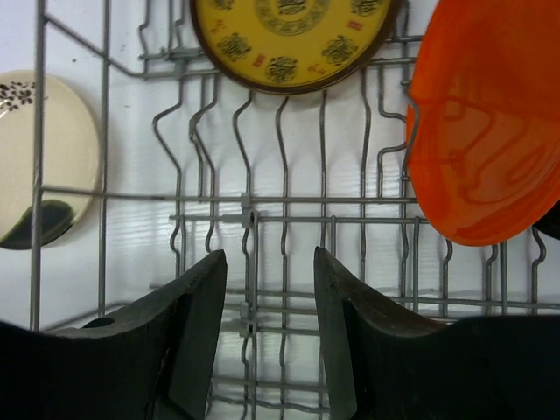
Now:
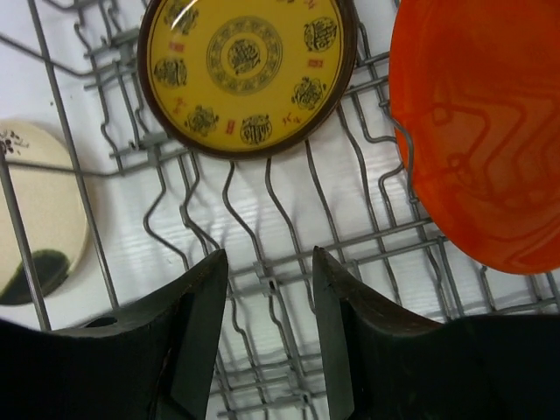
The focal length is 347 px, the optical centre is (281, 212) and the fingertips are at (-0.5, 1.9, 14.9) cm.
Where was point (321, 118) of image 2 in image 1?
[343, 74]
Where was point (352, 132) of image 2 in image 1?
[368, 99]
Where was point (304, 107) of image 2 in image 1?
[332, 62]
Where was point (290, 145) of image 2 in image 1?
[308, 91]
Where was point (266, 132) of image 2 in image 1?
[290, 74]
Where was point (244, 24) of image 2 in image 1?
out of view
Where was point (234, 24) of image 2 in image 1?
out of view
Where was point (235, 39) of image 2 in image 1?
out of view
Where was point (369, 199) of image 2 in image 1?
[364, 165]
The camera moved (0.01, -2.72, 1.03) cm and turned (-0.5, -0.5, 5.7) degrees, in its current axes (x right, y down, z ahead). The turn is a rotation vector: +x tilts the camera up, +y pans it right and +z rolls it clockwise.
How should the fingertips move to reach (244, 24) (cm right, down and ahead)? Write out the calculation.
Same point in image 1: out of view, so can't triangulate
Estimated depth ≈ 23.3 cm
Right of the camera ≈ -2.5 cm
Down from the camera ≈ -12.8 cm
From the fingertips = (right, down, depth) − fingertips = (-2.5, -12.8, 23.3) − (-0.5, 1.9, 14.9) = (-2.0, -14.7, 8.4) cm
Would closing now pinch that exact spot? no
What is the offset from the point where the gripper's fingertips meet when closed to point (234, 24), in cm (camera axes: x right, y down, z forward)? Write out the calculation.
Same point in image 1: out of view, so can't triangulate
Estimated depth ≈ 23.4 cm
Right of the camera = (x − centre x) × depth ÷ focal length = (234 − 281) × 23.4 ÷ 347 = -3.2 cm
Down from the camera = (y − centre y) × depth ÷ focal length = (24 − 212) × 23.4 ÷ 347 = -12.7 cm
From the fingertips = (right, down, depth) − fingertips = (-3.2, -12.7, 23.4) − (-0.5, 1.9, 14.9) = (-2.7, -14.6, 8.5) cm
Would closing now pinch that exact spot? no
